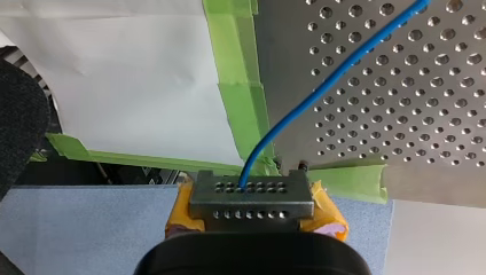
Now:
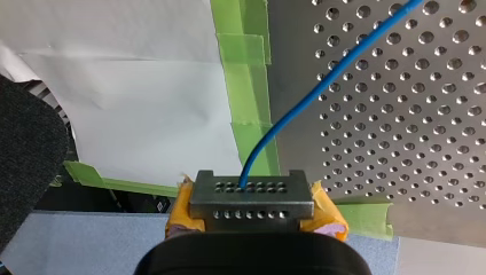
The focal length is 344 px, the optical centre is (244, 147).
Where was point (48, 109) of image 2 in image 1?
[26, 77]
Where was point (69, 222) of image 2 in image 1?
[56, 197]
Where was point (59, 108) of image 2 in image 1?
[38, 77]
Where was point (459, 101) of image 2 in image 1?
[457, 49]
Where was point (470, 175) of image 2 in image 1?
[467, 131]
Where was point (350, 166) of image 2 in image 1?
[343, 127]
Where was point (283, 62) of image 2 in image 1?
[271, 11]
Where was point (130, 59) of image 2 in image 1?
[107, 16]
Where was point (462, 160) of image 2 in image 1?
[459, 115]
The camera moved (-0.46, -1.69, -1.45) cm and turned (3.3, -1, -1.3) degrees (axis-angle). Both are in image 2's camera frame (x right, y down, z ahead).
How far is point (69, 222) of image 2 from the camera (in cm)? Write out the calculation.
In image 1: (56, 197)
Lens distortion: small
With the camera's turn undone = (56, 197) rotated by (-3.3, 1, 1.3) degrees = (61, 213)
Parallax in y = 213 − 222 = -9 px, too small to triangulate
Depth ≈ 50.4 cm
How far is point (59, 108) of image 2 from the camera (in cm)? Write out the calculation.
In image 1: (38, 77)
Lens distortion: small
With the camera's turn undone = (38, 77) rotated by (-3.3, 1, 1.3) degrees = (50, 94)
Parallax in y = 94 − 108 = -14 px
Pixels from centre = 94 − 147 = -53 px
Depth = (focal length × move down − pixels from centre × move ahead) / parallax = (344 × (-1.69) − (-53) × (-1.45)) / (-14) = (-581.36 − 76.85) / (-14) = -658.21 / (-14) = 47.0 cm
